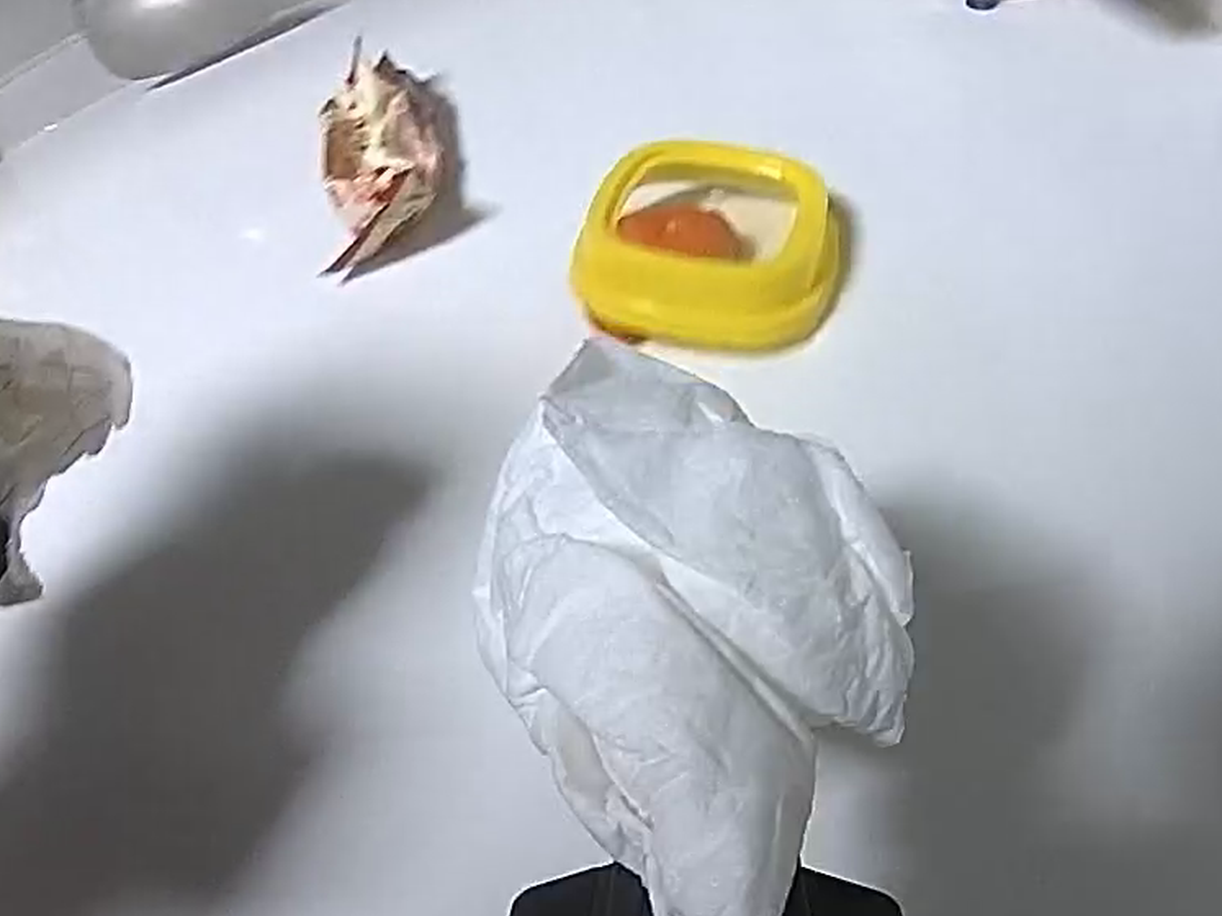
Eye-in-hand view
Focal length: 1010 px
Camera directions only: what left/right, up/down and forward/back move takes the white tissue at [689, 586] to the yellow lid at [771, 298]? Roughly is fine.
1 inch to the right, 3 inches up and 6 inches forward
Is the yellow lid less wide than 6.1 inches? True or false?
true
